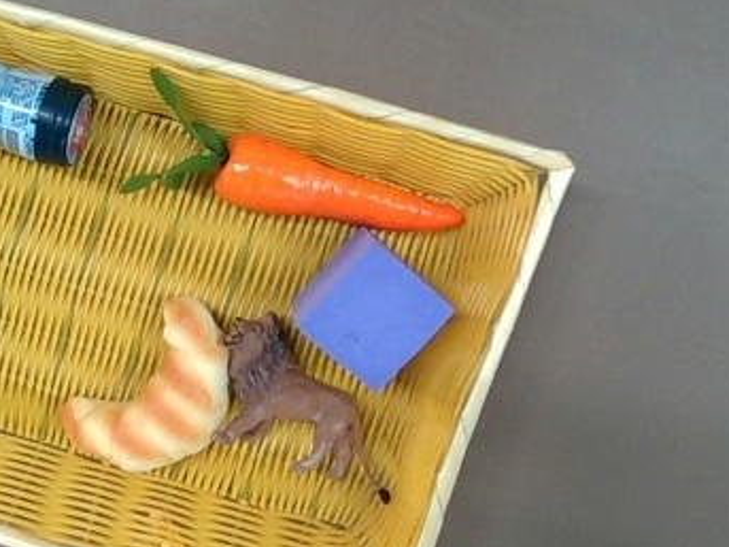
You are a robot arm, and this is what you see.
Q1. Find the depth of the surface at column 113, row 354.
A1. Roughly 0.496 meters.

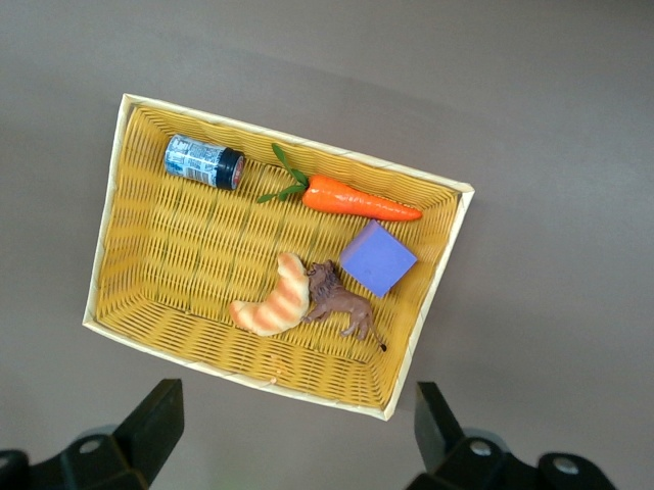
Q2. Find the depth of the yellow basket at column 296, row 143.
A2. Roughly 0.416 meters.

